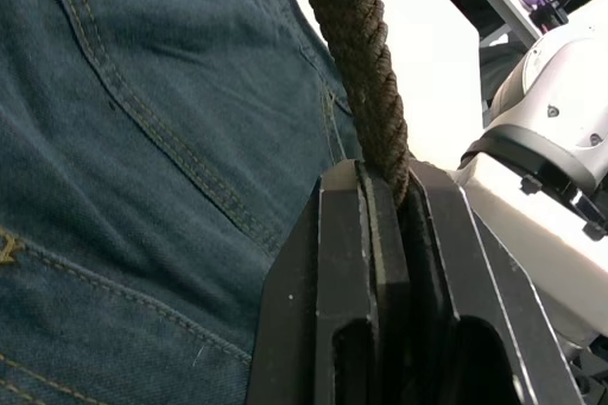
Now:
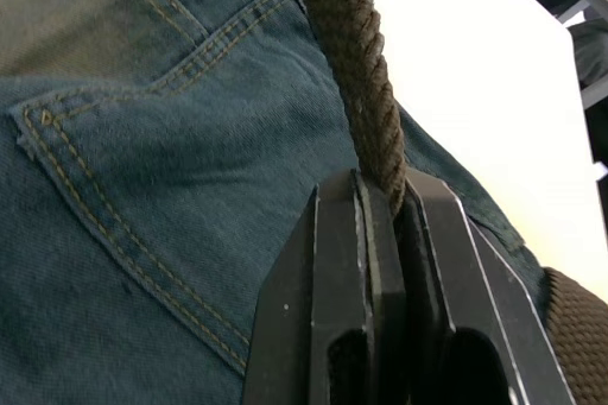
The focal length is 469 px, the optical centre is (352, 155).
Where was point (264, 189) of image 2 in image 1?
[213, 72]
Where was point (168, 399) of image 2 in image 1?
[140, 175]
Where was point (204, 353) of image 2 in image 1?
[165, 159]
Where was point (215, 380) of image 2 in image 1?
[172, 176]
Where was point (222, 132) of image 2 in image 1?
[186, 20]
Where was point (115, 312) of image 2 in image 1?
[104, 116]
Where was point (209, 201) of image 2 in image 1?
[172, 68]
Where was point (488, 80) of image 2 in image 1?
[402, 53]
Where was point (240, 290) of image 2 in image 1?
[193, 128]
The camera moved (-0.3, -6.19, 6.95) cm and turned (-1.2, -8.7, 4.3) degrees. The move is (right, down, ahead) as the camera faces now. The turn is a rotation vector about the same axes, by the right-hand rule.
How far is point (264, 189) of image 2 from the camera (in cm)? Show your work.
Same point in image 1: (213, 72)
Lens distortion: small
Corrected for the turn = (213, 72) rotated by (1.2, 8.7, -4.3) degrees = (281, 72)
Shift in y = 72 - 189 = -117 px
Pixels from centre = 72 - 155 = -83 px
Depth = (focal length × move down - pixels from centre × move ahead) / shift = (469 × (-6.19) - (-83) × 6.95) / (-117) = (-2903.11 - (-576.85)) / (-117) = -2326.26 / (-117) = 19.9 cm
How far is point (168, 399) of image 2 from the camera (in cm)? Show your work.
Same point in image 1: (140, 175)
Lens distortion: small
Corrected for the turn = (140, 175) rotated by (1.2, 8.7, -4.3) degrees = (223, 177)
Shift in y = 177 - 399 = -222 px
Pixels from centre = 177 - 155 = 22 px
Depth = (focal length × move down - pixels from centre × move ahead) / shift = (469 × (-6.19) - 22 × 6.95) / (-222) = (-2903.11 - 152.9) / (-222) = -3056.01 / (-222) = 13.8 cm
